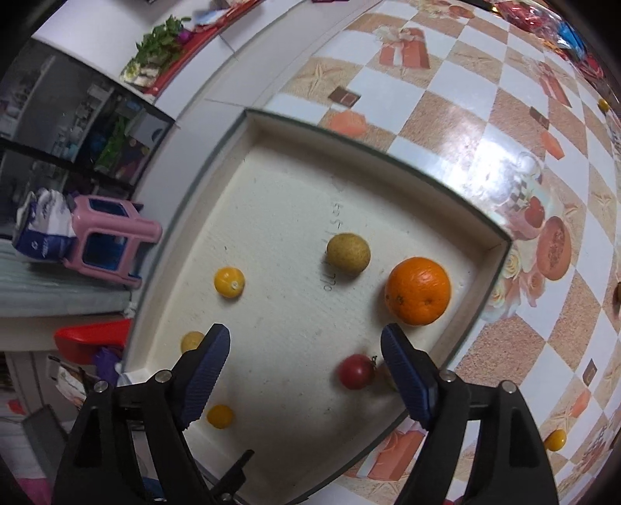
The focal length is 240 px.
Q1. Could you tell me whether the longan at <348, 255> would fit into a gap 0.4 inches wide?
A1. no

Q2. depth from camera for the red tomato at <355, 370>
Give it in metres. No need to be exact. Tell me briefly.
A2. The distance from the camera to the red tomato at <355, 370> is 0.13 metres.

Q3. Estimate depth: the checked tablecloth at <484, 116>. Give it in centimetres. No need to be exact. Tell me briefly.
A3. Along the camera's viewing axis, the checked tablecloth at <484, 116> is 13 centimetres out.

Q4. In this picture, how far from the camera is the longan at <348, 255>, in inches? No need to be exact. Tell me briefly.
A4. Along the camera's viewing axis, the longan at <348, 255> is 5 inches out.

